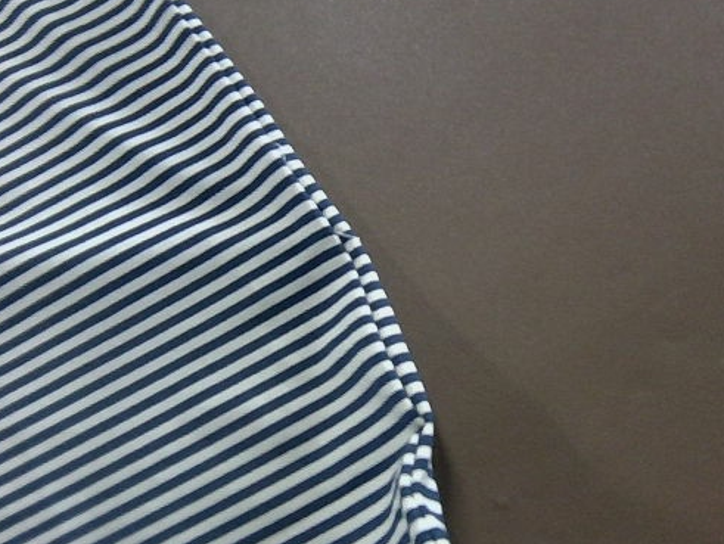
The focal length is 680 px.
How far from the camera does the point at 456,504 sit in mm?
189

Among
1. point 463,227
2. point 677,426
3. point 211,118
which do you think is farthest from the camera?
point 211,118

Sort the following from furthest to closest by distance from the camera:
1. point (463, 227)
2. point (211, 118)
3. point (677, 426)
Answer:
point (211, 118) > point (463, 227) > point (677, 426)

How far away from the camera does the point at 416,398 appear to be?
0.19 meters

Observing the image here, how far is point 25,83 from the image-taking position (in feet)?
0.80

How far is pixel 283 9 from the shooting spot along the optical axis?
0.762ft

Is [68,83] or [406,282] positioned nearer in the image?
[406,282]

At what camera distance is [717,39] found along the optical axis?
0.20 metres

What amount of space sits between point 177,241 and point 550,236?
116 mm

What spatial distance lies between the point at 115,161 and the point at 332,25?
8.4cm

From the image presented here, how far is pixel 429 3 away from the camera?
0.731ft

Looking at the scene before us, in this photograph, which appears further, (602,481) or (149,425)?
(149,425)

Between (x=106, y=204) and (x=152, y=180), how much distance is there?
0.057 ft

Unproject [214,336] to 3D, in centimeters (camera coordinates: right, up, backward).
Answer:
(-4.5, -2.0, -21.0)

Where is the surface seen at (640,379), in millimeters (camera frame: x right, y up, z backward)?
(78, -30, -186)

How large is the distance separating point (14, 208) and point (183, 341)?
0.258ft

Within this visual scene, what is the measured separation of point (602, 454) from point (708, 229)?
72 mm

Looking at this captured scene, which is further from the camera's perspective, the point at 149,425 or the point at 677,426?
the point at 149,425

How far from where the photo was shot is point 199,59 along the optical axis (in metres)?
0.23

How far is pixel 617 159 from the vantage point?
20.1cm

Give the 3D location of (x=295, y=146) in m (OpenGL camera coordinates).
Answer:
(-0.021, 0.040, -0.222)

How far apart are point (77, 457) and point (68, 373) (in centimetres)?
2.6

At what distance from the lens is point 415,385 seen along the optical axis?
19.2 cm
